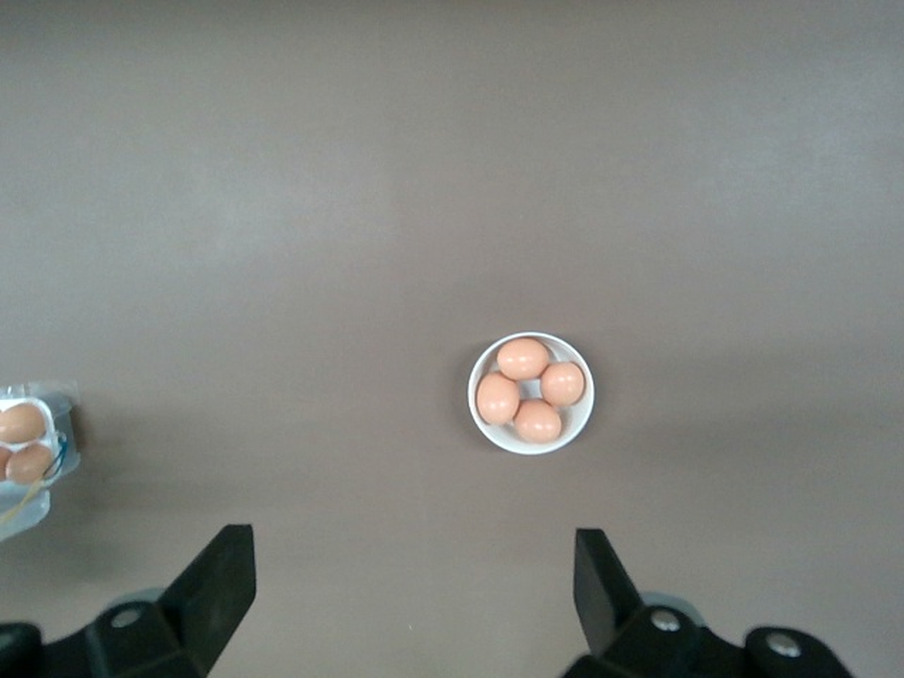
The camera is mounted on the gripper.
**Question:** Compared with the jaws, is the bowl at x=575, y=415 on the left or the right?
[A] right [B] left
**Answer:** A

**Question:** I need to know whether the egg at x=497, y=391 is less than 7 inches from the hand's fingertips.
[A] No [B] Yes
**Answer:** A

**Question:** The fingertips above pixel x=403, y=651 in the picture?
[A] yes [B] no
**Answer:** A

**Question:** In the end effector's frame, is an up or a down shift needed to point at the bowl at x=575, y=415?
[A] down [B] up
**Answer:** A

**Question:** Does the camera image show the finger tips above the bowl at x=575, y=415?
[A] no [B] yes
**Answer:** A

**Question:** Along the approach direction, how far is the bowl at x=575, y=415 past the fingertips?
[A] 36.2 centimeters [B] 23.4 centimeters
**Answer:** A

